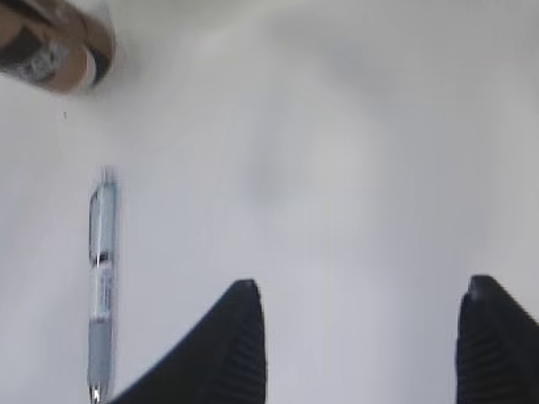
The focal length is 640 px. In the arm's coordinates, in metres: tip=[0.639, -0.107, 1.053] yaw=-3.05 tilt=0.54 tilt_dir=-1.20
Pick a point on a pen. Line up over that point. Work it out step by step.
Pen: at (103, 204)
Going straight down, the gripper lands at: (423, 244)
Gap right in the picture ≈ -0.199 m
Gap up in the picture ≈ 0.026 m
Picture right, in the arm's axes = (cos(yaw), sin(yaw)) = (cos(-3.05), sin(-3.05)) = (-0.996, -0.091)
Picture up, in the arm's axes = (-sin(yaw), cos(yaw)) = (0.091, -0.996)
Move = gap right · picture right + gap up · picture up = -0.199 · (-0.996, -0.091) + 0.026 · (0.091, -0.996) = (0.201, -0.008) m
Goal = tip + move = (0.639, -0.107) + (0.201, -0.008) = (0.840, -0.115) m
Length of the move = √(0.201² + (-0.008)²) = 0.201 m
Lined up to begin with (within 0.02 m)? 0.201 ≥ 0.02, so no
